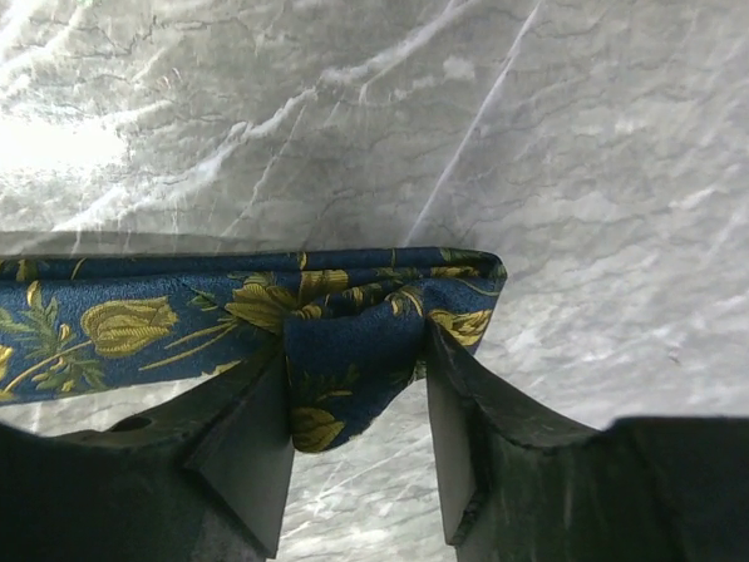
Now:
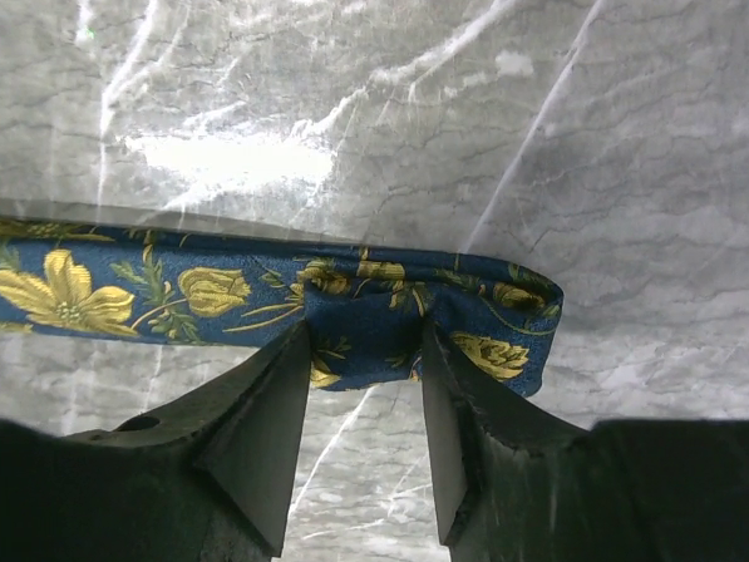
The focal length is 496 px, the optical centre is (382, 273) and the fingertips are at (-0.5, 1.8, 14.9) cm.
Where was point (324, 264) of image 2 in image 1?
[263, 278]
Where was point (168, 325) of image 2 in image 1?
[63, 377]
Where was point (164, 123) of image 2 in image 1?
[54, 127]
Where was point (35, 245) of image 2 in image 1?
out of view
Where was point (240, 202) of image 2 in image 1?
[159, 218]
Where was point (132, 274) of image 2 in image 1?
[10, 322]
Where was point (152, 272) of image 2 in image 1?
[42, 316]
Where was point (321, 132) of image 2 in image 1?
[263, 135]
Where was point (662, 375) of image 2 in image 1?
[553, 333]
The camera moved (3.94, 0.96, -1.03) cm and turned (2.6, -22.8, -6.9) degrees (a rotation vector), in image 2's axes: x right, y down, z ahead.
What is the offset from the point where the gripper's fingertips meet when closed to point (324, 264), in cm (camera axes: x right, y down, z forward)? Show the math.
In image 1: (263, 278)
Lens distortion: small
Corrected for the turn = (263, 278) rotated by (-2.6, 22.8, 6.9) degrees = (462, 298)
Disparity in x = 462 - 324 = 138 px
Pixels from centre = 462 - 382 = 80 px
Depth = (focal length * move right - pixels from centre * move ahead) / disparity = (496 * 3.94 - 80 * (-1.03)) / 138 = (1954.24 - (-82.4)) / 138 = 2036.64 / 138 = 14.8 cm
Right of the camera = (x - centre x) * depth / focal length = (324 - 382) * 14.8 / 496 = -1.7 cm
Down from the camera = (y - centre y) * depth / focal length = (264 - 273) * 14.8 / 496 = -0.3 cm
Offset = (right, down, depth) - fingertips = (-1.7, -0.3, 14.8) - (-0.5, 1.8, 14.9) = (-1.2, -2.1, -0.1) cm
Is that point where the fingertips would close? maybe
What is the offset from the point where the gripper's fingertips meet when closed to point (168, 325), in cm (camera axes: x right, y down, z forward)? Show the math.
In image 1: (63, 377)
Lens distortion: small
Corrected for the turn = (63, 377) rotated by (-2.6, 22.8, 6.9) degrees = (284, 361)
Disparity in x = 284 - 168 = 116 px
Pixels from centre = 284 - 382 = -98 px
Depth = (focal length * move right - pixels from centre * move ahead) / disparity = (496 * 3.94 - (-98) * (-1.03)) / 116 = (1954.24 - 100.94) / 116 = 1853.3 / 116 = 16.0 cm
Right of the camera = (x - centre x) * depth / focal length = (168 - 382) * 16.0 / 496 = -6.9 cm
Down from the camera = (y - centre y) * depth / focal length = (325 - 273) * 16.0 / 496 = 1.7 cm
Offset = (right, down, depth) - fingertips = (-6.9, 1.7, 16.0) - (-0.5, 1.8, 14.9) = (-6.4, -0.1, 1.1) cm
Is that point where the fingertips would close? no
